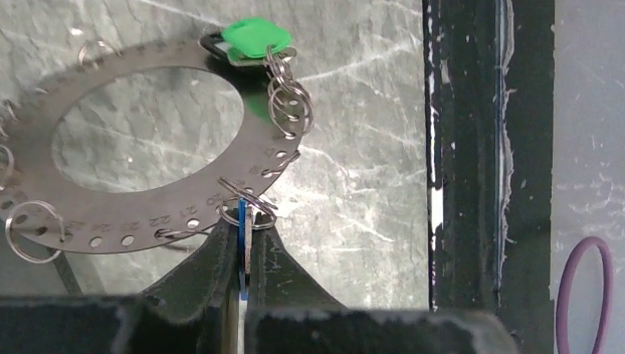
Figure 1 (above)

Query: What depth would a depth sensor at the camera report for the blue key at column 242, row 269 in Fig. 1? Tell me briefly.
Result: Close to 10 cm.
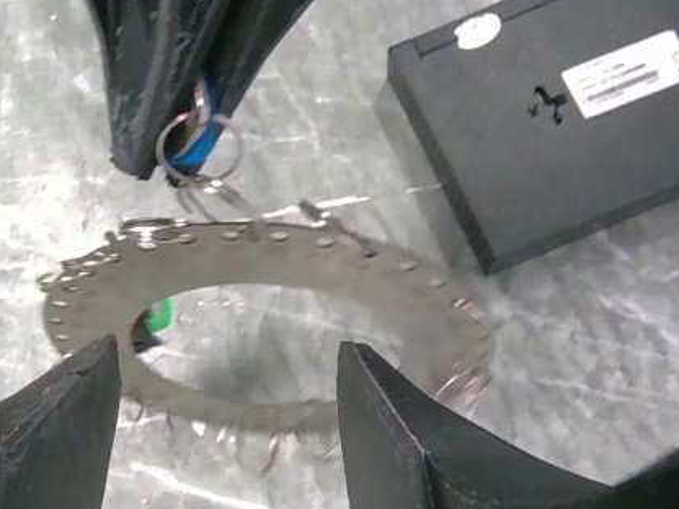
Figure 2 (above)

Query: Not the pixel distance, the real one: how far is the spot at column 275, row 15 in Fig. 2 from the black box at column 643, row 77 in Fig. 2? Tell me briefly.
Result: 20 cm or so.
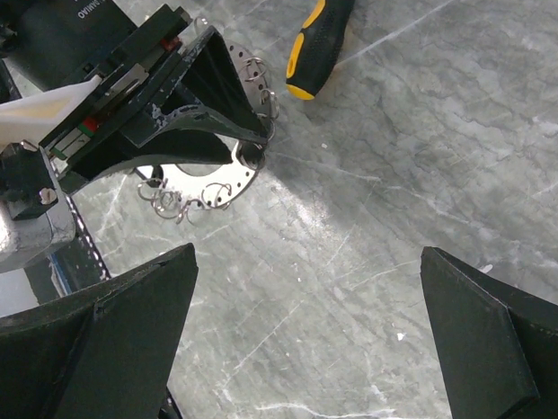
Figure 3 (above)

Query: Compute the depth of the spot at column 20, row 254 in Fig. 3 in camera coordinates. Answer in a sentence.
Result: The depth is 15 cm.
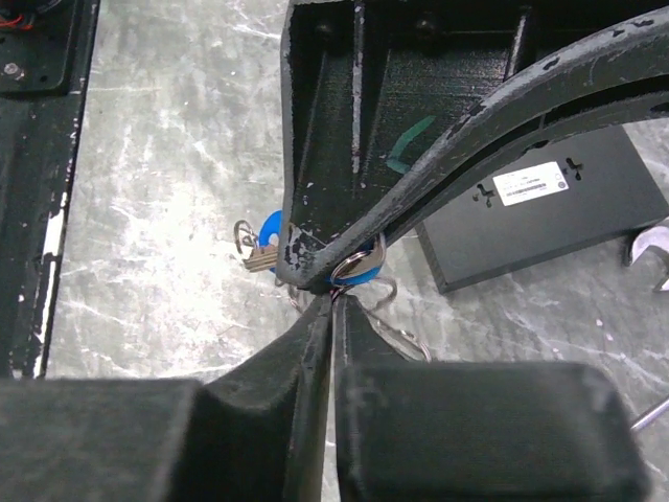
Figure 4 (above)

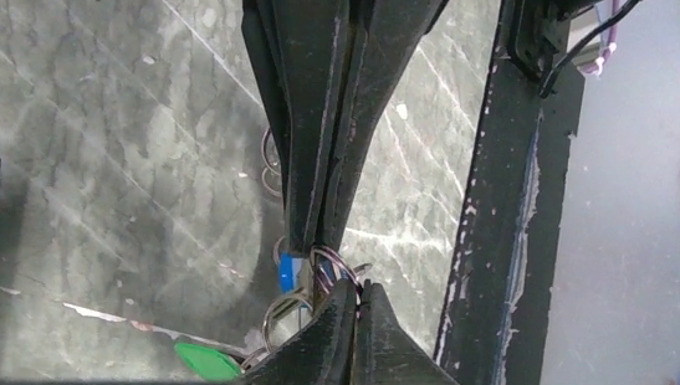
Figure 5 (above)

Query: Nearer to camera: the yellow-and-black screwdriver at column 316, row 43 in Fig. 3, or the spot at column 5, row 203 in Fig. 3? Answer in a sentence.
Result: That would be the spot at column 5, row 203 in Fig. 3.
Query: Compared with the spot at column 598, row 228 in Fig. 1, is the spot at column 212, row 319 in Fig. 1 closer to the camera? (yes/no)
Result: yes
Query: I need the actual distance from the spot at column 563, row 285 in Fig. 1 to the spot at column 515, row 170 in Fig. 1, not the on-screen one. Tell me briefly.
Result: Looks like 12 cm.
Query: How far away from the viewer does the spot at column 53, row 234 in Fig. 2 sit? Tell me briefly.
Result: Looks like 31 cm.
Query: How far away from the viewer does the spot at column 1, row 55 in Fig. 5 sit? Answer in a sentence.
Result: The camera is 23 cm from the spot at column 1, row 55 in Fig. 5.
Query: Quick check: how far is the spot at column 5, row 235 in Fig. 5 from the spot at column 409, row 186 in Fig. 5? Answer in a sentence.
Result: The distance is about 22 cm.
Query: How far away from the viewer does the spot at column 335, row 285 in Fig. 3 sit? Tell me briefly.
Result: About 26 cm.
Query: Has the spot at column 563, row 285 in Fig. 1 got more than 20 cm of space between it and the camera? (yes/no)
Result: yes
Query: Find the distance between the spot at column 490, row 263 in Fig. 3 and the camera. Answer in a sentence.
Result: It's 21 cm away.
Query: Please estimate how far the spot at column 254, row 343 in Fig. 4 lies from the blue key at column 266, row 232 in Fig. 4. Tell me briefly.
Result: 16 cm or so.
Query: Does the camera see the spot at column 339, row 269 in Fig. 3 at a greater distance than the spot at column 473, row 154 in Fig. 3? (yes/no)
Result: yes
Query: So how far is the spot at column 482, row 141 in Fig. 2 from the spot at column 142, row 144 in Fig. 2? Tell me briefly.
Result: Around 17 cm, point to point.
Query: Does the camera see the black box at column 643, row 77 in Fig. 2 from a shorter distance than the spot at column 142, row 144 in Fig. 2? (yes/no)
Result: no
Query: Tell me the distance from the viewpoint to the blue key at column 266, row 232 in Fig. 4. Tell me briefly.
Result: Looks like 16 cm.
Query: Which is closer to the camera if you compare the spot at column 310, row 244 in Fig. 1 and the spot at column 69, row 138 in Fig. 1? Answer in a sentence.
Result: The spot at column 69, row 138 in Fig. 1 is closer.
